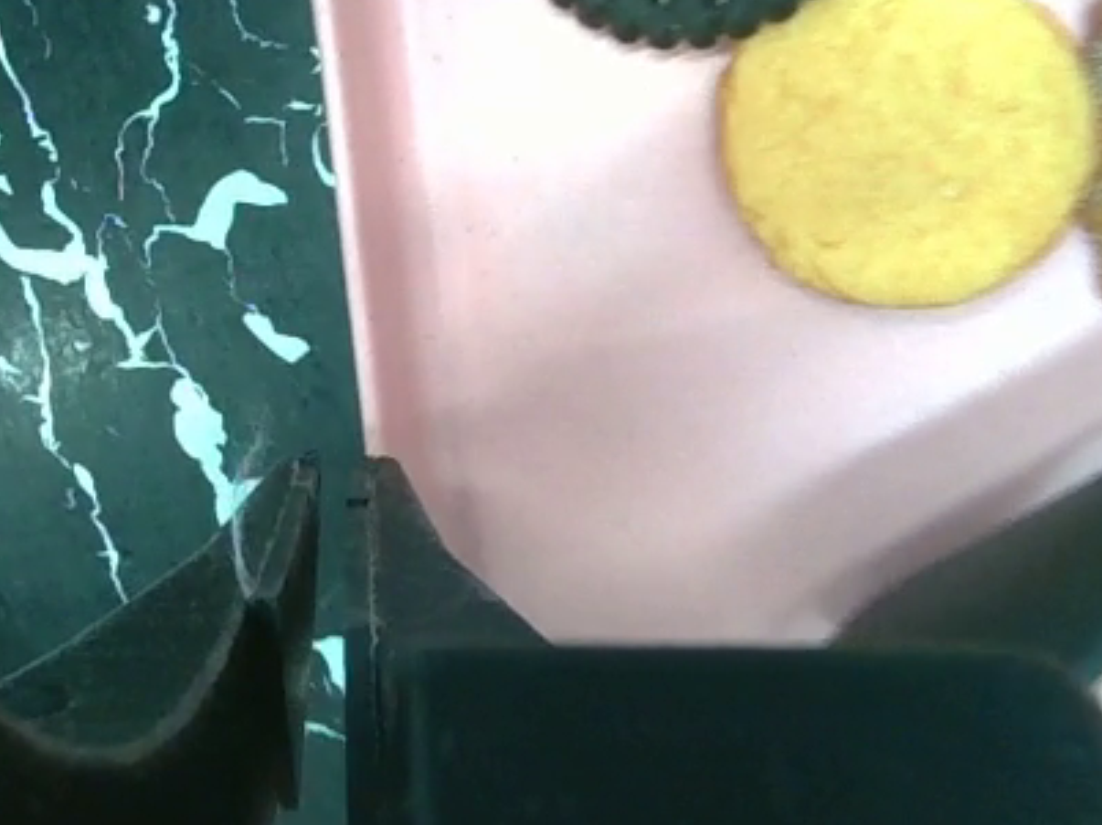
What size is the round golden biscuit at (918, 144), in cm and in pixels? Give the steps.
Actual size ≈ 4.0 cm
Edges: (816, 1), (1011, 275)
Apparent size = √((1011 − 816)² + (275 − 1)²) = 336 px
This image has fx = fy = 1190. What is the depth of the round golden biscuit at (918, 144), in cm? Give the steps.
Depth = focal length × actual size ÷ apparent size = 1190 × 4.0 ÷ 336 = 14.2 cm
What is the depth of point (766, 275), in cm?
15.5
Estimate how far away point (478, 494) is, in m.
0.17
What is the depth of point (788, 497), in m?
0.16
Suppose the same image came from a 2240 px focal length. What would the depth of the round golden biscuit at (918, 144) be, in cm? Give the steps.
Depth = focal length × actual size ÷ apparent size = 2240 × 4.0 ÷ 336 = 26.7 cm
